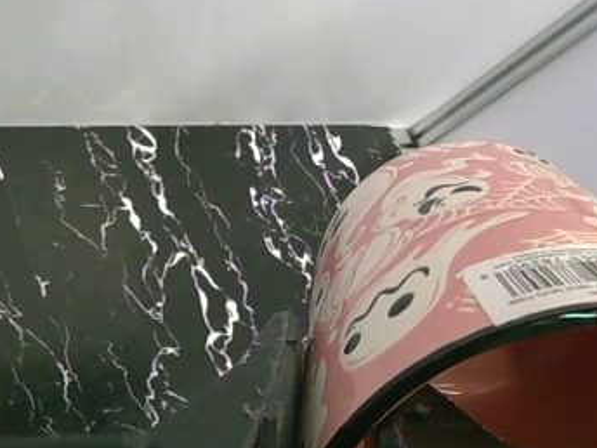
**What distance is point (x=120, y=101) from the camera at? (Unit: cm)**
57.7

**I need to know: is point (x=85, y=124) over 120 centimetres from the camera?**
no

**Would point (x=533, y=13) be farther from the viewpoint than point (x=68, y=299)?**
yes

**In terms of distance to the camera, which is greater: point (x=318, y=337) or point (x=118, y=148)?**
point (x=118, y=148)

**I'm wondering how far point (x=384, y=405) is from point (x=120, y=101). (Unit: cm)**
52.9

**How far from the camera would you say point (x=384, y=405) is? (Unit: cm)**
8.8

